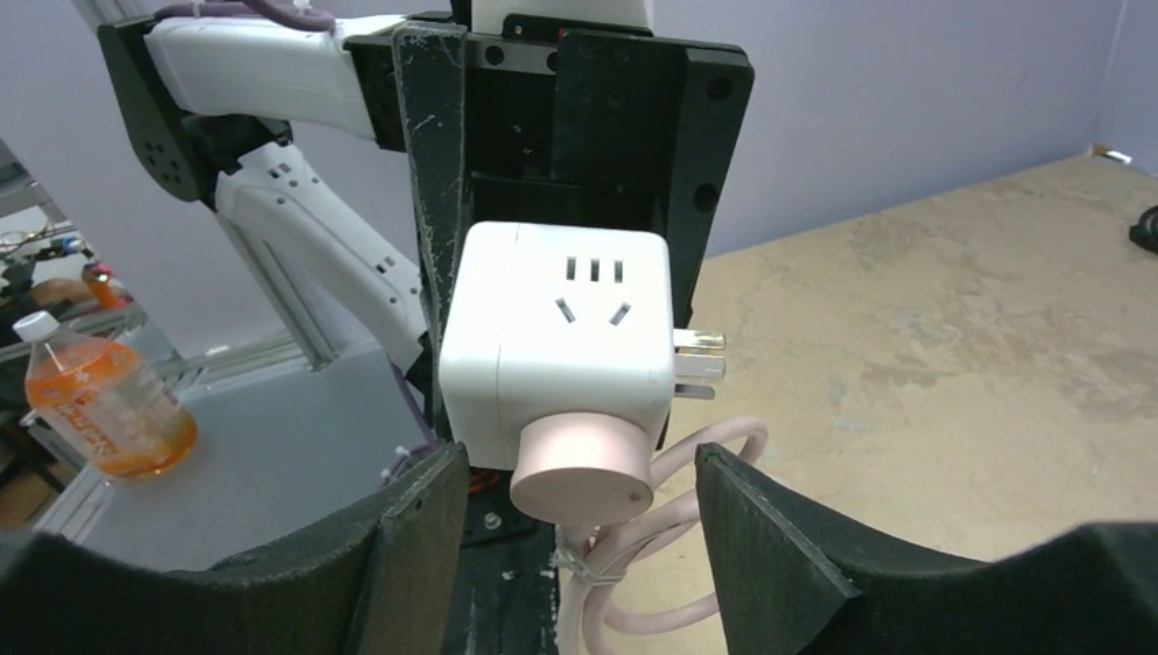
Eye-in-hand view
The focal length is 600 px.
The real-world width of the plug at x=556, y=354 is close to 2.2 inches.
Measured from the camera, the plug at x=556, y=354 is 5.6 inches away.
